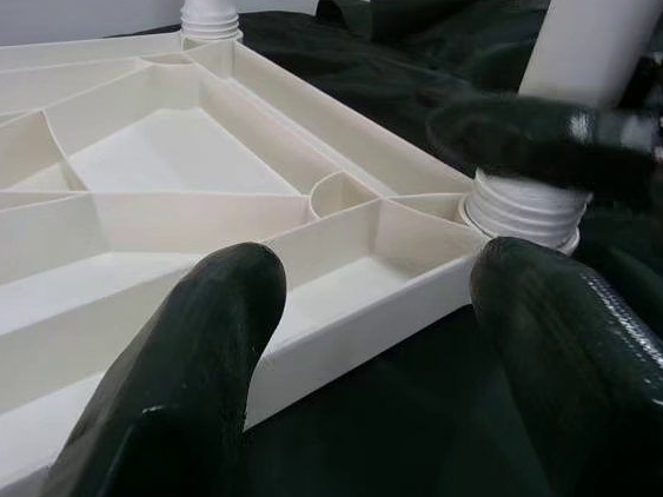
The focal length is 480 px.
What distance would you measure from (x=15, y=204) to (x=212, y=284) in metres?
0.178

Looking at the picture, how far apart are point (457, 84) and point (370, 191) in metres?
0.267

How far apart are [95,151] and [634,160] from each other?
27.9 cm

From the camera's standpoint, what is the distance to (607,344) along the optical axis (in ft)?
0.201

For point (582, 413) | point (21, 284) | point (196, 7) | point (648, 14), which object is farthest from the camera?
point (196, 7)

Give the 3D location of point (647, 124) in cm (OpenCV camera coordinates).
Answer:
(9.6, -3.8, 14.4)

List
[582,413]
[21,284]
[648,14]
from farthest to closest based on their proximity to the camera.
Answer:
[21,284]
[648,14]
[582,413]

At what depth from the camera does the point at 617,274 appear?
0.237m

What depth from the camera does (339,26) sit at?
540 millimetres

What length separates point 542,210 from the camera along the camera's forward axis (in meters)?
0.176

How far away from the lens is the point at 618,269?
0.241 m

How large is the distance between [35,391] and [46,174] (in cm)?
15.4

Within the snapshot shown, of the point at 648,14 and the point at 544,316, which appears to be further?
the point at 648,14

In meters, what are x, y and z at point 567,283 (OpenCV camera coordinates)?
(0.035, 0.005, 0.071)

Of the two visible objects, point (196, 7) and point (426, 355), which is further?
point (196, 7)

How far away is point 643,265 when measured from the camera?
0.797 feet

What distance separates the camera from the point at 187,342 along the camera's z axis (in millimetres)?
62

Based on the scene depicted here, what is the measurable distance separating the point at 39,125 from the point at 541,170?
26.7 cm

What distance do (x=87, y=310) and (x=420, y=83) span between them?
1.191 ft

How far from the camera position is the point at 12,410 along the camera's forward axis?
151 millimetres

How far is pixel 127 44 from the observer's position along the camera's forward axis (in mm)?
364

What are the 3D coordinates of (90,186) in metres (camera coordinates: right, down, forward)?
(-0.128, -0.033, 0.256)
